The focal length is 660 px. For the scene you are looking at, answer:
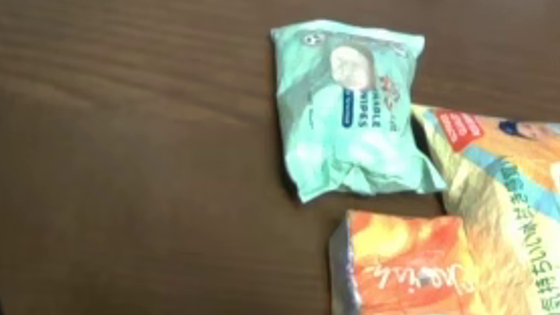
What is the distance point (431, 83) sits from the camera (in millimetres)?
372

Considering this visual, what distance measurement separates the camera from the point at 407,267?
0.827 feet

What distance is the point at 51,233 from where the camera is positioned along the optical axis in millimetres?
263

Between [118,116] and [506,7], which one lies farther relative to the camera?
[506,7]

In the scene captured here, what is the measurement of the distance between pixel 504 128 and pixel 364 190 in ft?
0.237

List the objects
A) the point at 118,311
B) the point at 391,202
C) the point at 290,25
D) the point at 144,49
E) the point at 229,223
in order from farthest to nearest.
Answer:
1. the point at 290,25
2. the point at 144,49
3. the point at 391,202
4. the point at 229,223
5. the point at 118,311

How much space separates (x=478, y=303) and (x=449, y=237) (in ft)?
0.099

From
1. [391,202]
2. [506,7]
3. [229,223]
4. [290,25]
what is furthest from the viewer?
[506,7]

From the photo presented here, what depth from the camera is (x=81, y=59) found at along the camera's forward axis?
328 millimetres

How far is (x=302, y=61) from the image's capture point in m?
0.326

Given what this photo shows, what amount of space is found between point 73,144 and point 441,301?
168 millimetres

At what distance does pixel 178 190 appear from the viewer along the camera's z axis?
28.8 cm

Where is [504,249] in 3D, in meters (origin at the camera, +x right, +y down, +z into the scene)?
(0.086, 0.035, 0.249)

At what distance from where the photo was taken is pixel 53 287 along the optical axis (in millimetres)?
249

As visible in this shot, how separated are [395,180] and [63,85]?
0.161 meters

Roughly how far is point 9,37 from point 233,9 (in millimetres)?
121

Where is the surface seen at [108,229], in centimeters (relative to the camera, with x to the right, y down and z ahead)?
(-6.8, 2.8, 26.9)

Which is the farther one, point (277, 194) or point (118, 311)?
point (277, 194)

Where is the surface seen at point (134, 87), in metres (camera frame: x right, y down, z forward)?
(-0.070, -0.034, 0.323)

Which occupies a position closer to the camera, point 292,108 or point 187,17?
point 292,108

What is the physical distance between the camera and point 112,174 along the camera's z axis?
0.941 feet

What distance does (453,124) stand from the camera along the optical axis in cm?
30.4

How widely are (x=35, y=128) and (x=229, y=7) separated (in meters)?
0.137
